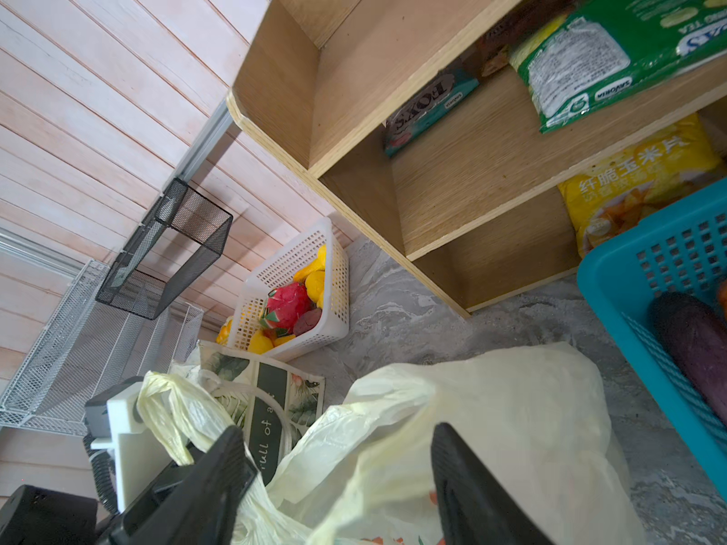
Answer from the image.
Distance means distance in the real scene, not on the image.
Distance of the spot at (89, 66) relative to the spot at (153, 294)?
48.2 centimeters.
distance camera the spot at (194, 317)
83.0 centimeters.
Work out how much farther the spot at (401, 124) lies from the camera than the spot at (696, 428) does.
21.3 centimeters.
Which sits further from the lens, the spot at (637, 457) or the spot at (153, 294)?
The spot at (153, 294).
